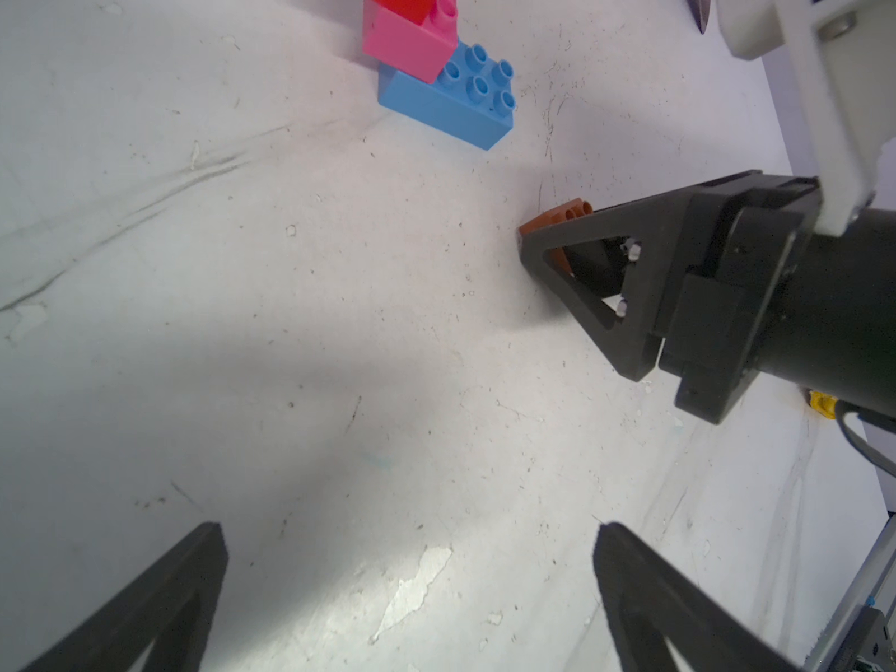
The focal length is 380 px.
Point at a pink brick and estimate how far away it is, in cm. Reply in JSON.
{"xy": [414, 47], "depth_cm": 14.2}
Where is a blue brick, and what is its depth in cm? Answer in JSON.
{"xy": [466, 106], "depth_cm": 16.9}
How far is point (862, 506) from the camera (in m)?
0.389
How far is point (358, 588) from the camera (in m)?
0.129
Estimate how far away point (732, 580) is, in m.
0.245
